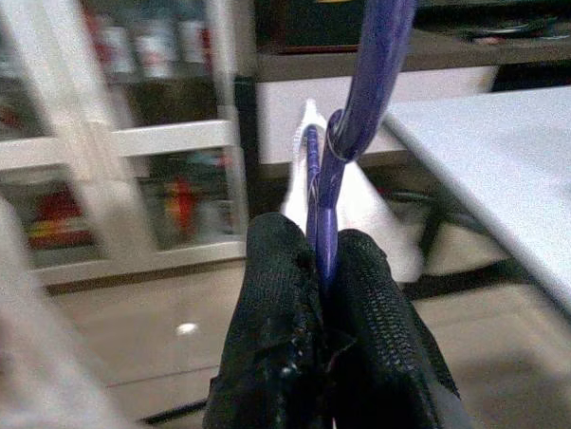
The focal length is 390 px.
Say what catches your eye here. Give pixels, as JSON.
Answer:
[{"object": "purple hanger", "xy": [361, 88]}]

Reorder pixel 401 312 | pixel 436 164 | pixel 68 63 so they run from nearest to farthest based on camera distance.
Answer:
pixel 401 312 < pixel 436 164 < pixel 68 63

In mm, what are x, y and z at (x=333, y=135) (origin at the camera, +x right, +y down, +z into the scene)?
(9, -14, 69)

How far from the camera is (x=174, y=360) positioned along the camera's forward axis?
0.890m

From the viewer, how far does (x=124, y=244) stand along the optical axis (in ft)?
3.101

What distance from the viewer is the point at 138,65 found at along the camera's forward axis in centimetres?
75.3

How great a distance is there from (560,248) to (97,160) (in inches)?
31.95

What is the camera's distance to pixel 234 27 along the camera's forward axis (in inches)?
28.18

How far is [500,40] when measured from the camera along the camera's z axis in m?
0.903

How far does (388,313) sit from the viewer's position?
0.207ft

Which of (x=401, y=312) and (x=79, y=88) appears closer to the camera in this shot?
(x=401, y=312)

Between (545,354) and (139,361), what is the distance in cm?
94.6

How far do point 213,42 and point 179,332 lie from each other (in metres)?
0.672

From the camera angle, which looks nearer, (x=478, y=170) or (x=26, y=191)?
(x=478, y=170)

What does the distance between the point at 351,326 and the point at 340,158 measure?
2.9cm

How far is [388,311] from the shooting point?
0.063 meters

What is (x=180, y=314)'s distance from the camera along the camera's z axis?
3.225ft

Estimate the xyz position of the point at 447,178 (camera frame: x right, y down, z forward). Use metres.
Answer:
(0.120, -0.026, 0.282)
